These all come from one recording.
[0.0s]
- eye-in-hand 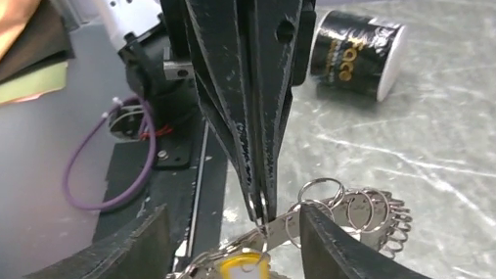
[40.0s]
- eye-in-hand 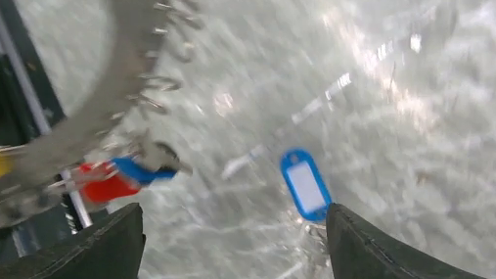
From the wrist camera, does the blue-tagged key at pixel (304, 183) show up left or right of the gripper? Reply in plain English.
Right for the blue-tagged key at pixel (304, 183).
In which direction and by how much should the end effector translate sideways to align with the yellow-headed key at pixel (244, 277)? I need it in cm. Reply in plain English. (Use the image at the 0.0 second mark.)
About 0.4 centimetres right, I think.
